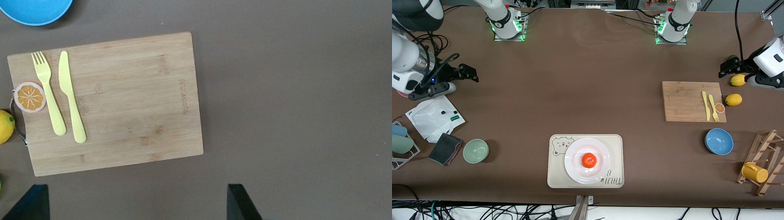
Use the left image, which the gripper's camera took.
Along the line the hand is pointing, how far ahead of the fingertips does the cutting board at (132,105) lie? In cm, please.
Approximately 39.5cm.
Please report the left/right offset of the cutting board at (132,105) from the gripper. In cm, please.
Probably 3.6cm to the left.
